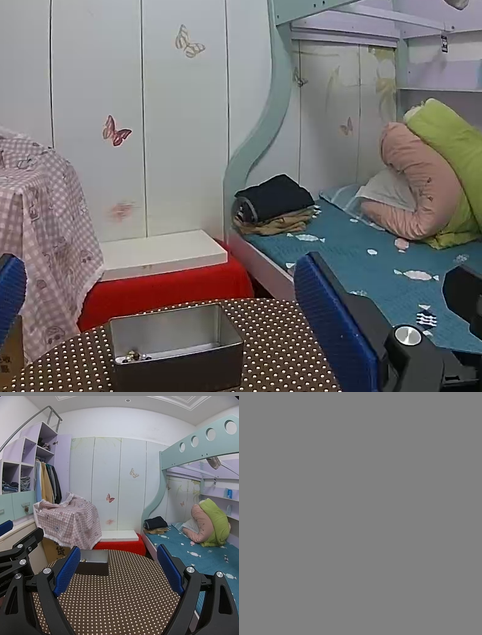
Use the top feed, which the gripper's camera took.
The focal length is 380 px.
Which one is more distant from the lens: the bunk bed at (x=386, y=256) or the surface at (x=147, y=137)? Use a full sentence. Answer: Out of the bunk bed at (x=386, y=256) and the surface at (x=147, y=137), the one further from the camera is the surface at (x=147, y=137).
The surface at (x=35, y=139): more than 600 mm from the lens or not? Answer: Yes.
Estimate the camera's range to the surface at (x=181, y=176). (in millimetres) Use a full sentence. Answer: Measured from the camera, the surface at (x=181, y=176) is 1750 mm away.
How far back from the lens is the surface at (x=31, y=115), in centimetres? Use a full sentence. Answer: The camera sees the surface at (x=31, y=115) at a depth of 140.0 cm.
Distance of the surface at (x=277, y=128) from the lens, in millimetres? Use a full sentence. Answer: In this image, the depth of the surface at (x=277, y=128) is roughly 1863 mm.
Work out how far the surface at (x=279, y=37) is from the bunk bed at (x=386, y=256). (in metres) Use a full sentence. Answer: Measured in 3D, the distance from the surface at (x=279, y=37) to the bunk bed at (x=386, y=256) is 1.133 m.
